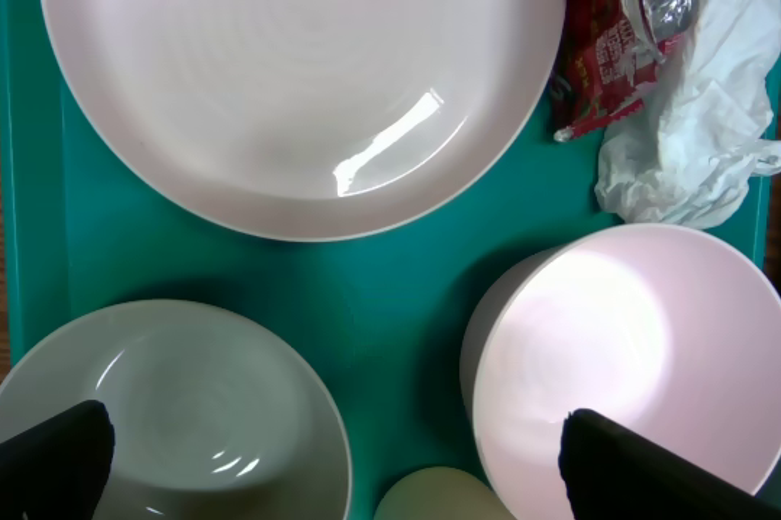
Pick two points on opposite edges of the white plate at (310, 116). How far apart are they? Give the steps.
Real span: about 15.7 cm
Edge pixels: (90, 120), (526, 120)
Apparent span = 526 - 90 = 436 px
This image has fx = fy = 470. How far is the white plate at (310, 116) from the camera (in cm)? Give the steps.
Distance = focal length * real span / apparent span = 470 * 15.7 / 436 = 16.9 cm
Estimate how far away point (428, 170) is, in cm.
18.8
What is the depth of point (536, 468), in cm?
20.4
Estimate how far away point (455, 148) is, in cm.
18.7
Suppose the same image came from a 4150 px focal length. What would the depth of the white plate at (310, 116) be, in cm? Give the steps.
Distance = focal length * real span / apparent span = 4150 * 15.7 / 436 = 149.4 cm
